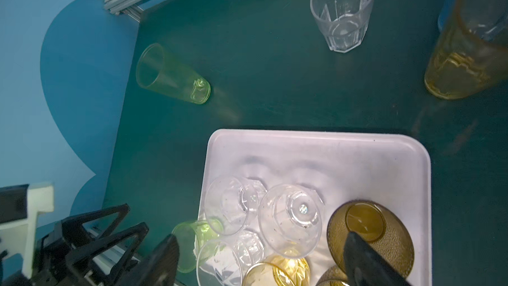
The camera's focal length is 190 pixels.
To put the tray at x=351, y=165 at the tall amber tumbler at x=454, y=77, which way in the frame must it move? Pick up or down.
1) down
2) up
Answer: 2)
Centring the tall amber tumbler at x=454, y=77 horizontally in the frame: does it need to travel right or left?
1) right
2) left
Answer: 2)
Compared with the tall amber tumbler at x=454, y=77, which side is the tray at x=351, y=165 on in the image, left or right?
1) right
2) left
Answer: 2)
